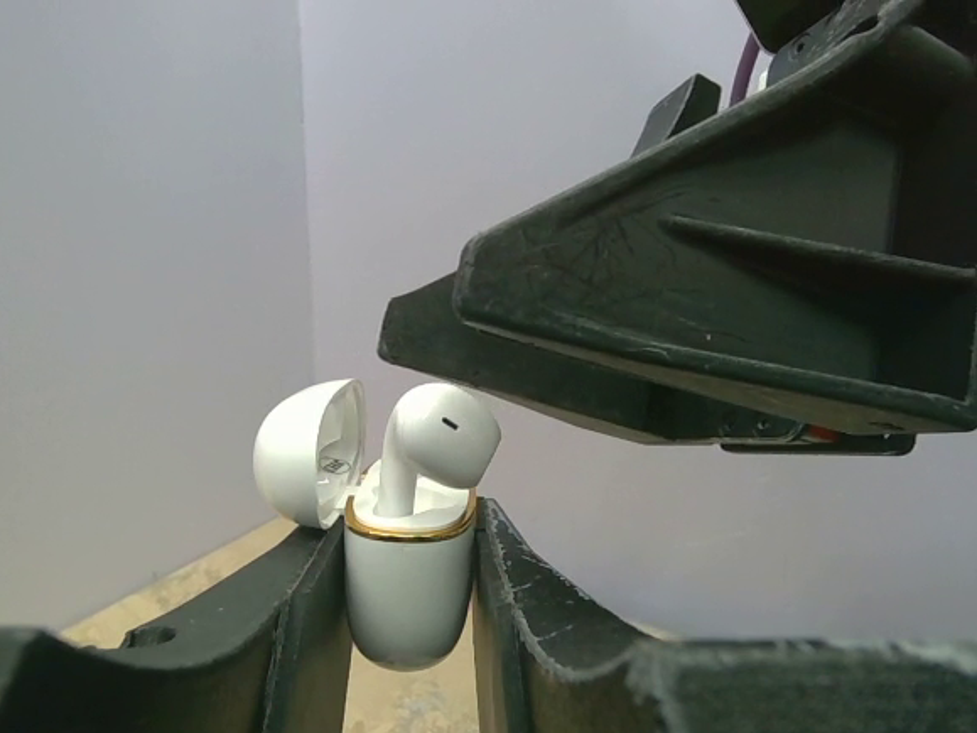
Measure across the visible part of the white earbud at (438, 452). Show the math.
True span ≈ 1.7 cm
Edges: (383, 446), (490, 459)
Span in the image = √((490 − 383)² + (459 − 446)²) = 108 px
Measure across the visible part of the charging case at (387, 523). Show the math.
True span ≈ 5.0 cm
Edges: (304, 390), (458, 636)
Span in the image = √((458 − 304)² + (636 − 390)²) = 290 px
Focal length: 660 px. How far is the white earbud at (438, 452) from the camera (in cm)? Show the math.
Depth = focal length × true span / span in the image = 660 × 1.7 / 108 = 10.4 cm
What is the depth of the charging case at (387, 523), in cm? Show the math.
Depth = focal length × true span / span in the image = 660 × 5.0 / 290 = 11.4 cm
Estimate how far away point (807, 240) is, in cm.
10.8
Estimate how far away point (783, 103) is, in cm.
10.2
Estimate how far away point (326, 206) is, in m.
0.83
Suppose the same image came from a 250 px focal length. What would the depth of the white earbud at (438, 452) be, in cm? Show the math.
Depth = focal length × true span / span in the image = 250 × 1.7 / 108 = 3.9 cm
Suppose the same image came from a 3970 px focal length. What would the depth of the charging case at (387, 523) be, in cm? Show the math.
Depth = focal length × true span / span in the image = 3970 × 5.0 / 290 = 68.4 cm
